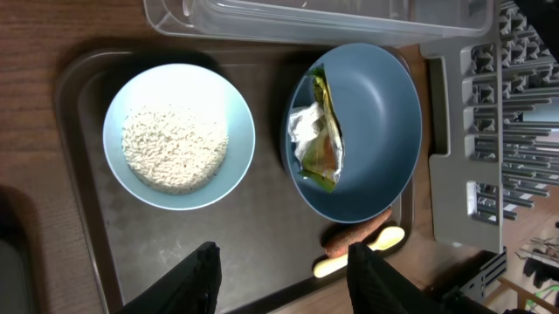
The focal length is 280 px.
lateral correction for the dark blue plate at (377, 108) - Right
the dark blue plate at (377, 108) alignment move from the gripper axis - 12.7 cm to the right, 3.5 cm down
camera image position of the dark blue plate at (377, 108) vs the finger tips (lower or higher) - Higher
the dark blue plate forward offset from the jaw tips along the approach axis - 29.5 cm
